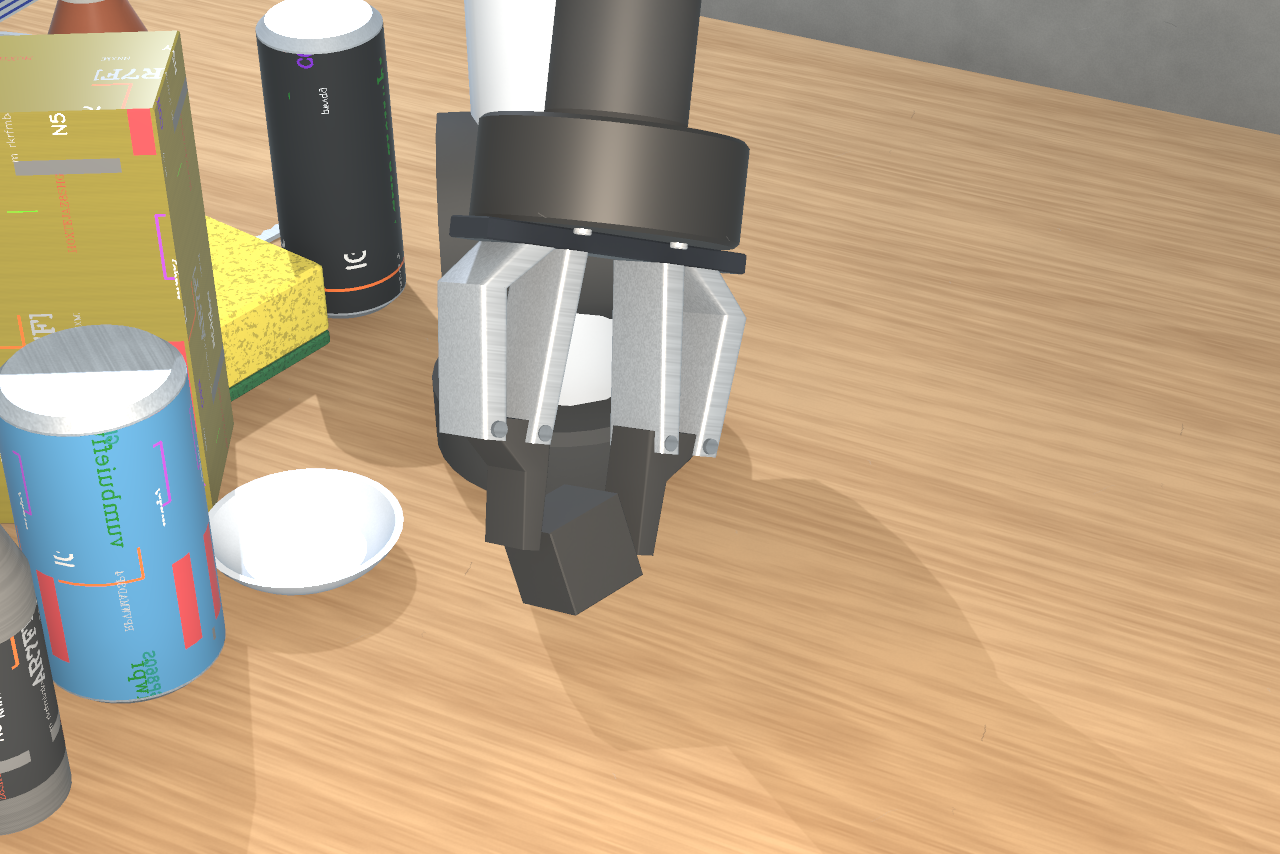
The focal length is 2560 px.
How far away does the block seen at (x=577, y=552) sit from the point where this was shot (cm)?
69.9
So how far away from us is the bowl seen at (x=304, y=530) in this picture (cm)?
98.4
How far back from the lens is the can seen at (x=112, y=511) (cm)?
85.7
Work out which of the point at (x=652, y=303) and the point at (x=106, y=446) is closer to the camera.
point at (x=652, y=303)
In terms of distance from the camera, by what margin does the point at (x=989, y=113) exceed the point at (x=618, y=281) (cm)?
54.1
Depth estimate for the point at (x=888, y=426), please. Use cm.
104.0
is the point at (x=35, y=137) closer than 46 cm to the camera
Reply YES or NO.
NO.
Please report the distance between the lens and the point at (x=108, y=201). Use cm.
92.0
